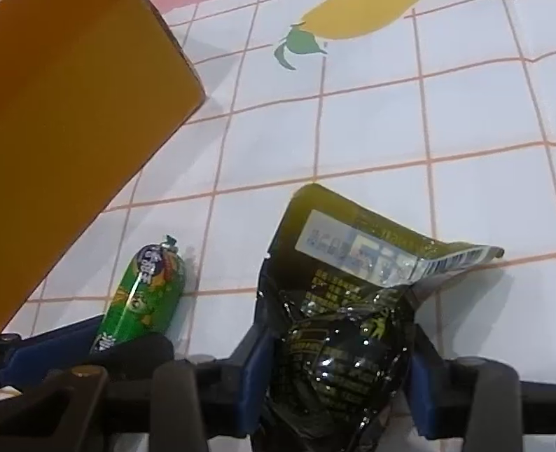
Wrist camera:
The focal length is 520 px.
Need depth of the point at (142, 73) from the camera. Tell me briefly. Approximately 24.2 cm.
Depth check: which is nearer the camera, the point at (517, 111) or the point at (260, 190)? Tell me briefly. The point at (517, 111) is closer to the camera.
How far off is the point at (553, 242) from whoever took this picture? Tell me briefly. About 16.5 cm from the camera.
Farther one, the point at (413, 261) or the point at (409, 225)? Tell me briefly. I think the point at (409, 225).
